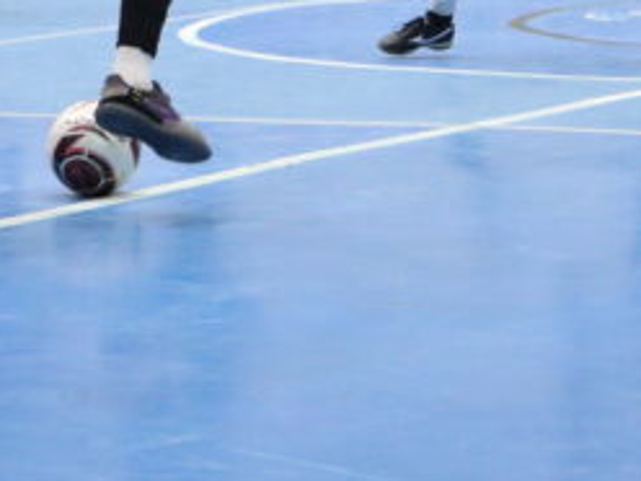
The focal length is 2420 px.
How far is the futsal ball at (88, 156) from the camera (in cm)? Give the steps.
Edges: (53, 121), (124, 187)
Real size ≈ 23.8 cm
Apparent size = sqrt((124 - 53)^2 + (187 - 121)^2) = 97 px
Depth = focal length * real size / apparent size = 2420 * 23.8 / 97 = 593.8 cm
